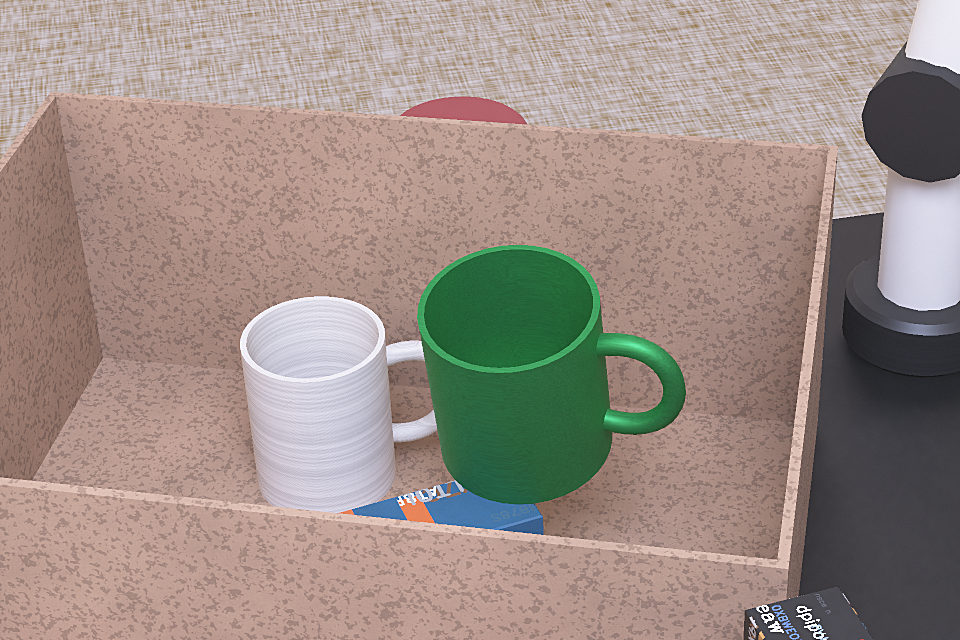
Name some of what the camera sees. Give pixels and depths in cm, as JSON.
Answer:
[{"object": "mug", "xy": [327, 417], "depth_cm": 99.1}]

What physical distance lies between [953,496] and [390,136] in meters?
0.34

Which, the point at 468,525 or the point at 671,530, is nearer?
the point at 468,525

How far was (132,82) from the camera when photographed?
3320mm

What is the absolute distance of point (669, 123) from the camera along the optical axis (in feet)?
10.33

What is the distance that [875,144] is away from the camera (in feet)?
3.42

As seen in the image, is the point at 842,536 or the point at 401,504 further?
the point at 842,536

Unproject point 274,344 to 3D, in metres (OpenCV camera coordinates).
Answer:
(-0.104, 0.012, 1.038)

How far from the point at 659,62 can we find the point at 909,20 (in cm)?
43.6

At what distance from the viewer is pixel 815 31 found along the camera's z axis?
3.37m

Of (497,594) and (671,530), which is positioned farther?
(671,530)

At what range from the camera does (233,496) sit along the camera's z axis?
1.04 metres

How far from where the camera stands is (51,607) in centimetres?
83.4

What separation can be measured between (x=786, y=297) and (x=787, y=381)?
0.05 meters

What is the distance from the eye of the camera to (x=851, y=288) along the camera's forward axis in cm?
112.0

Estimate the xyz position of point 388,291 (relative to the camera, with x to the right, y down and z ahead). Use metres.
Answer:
(-0.048, -0.015, 1.080)

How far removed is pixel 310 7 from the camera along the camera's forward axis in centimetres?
351.1

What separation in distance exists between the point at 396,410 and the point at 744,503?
19.6 cm
